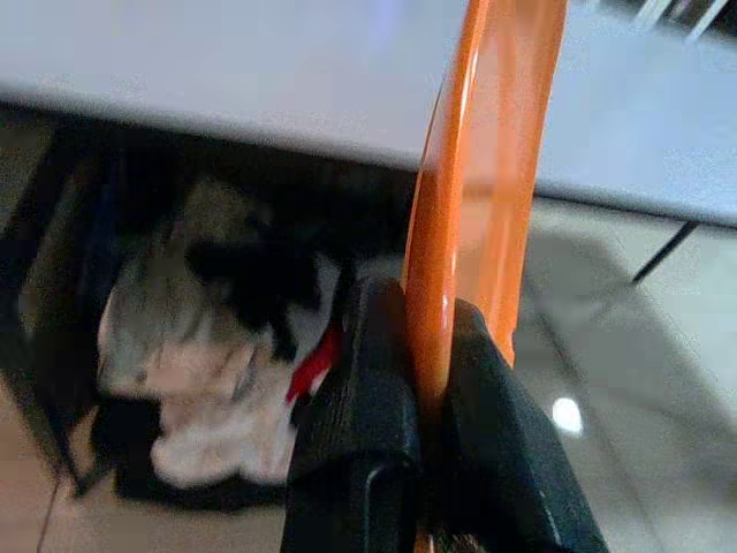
What's the distance from my viewpoint to the spot at pixel column 120, row 339?
59.6 cm
Between the spot at pixel column 120, row 339 and the spot at pixel column 157, row 96, how far is it?
44.9 cm
Which is farther away in this picture, the spot at pixel column 232, row 144 or the spot at pixel column 143, row 389?
the spot at pixel column 143, row 389
How far into the scene is the spot at pixel column 157, row 96, counting from the camera?
23.9 cm
Looking at this photo, is the spot at pixel column 209, row 411 or the spot at pixel column 357, row 163 farther from where the picture was taken?
the spot at pixel column 209, row 411
quick q: the spot at pixel column 13, row 377 under 70 cm from the cam? Reply YES or NO.
YES
How far do you reckon the spot at pixel column 357, row 163 is from the spot at pixel column 232, row 144?
6.9 cm
